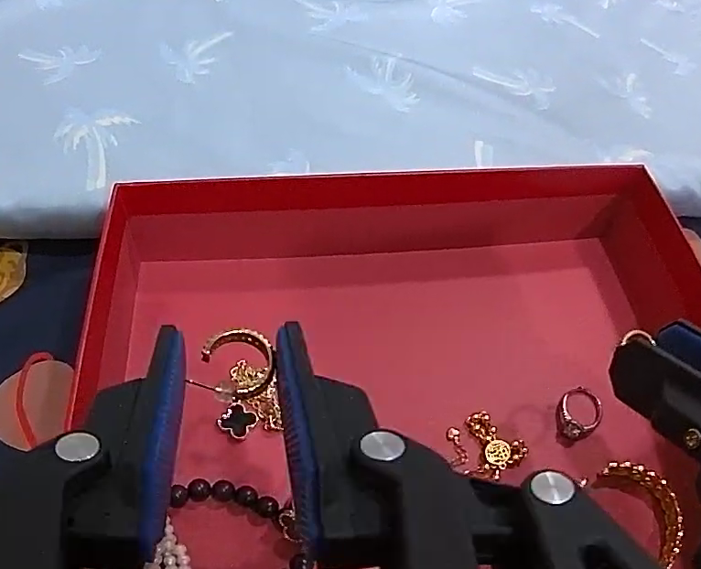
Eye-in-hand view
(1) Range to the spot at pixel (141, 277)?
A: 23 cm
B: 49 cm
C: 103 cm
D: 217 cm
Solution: A
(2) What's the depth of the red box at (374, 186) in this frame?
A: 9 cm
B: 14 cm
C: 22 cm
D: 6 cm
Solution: C
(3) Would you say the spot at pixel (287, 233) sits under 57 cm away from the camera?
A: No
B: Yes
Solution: B
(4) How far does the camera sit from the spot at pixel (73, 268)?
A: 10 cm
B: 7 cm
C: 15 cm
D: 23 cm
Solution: D
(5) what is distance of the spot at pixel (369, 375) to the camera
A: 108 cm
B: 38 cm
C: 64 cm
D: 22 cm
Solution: D
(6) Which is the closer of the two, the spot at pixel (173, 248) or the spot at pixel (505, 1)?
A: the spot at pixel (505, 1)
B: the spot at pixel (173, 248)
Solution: B
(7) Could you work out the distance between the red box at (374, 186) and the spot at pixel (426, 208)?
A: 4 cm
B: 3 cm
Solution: B
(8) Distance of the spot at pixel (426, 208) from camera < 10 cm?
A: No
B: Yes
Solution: A
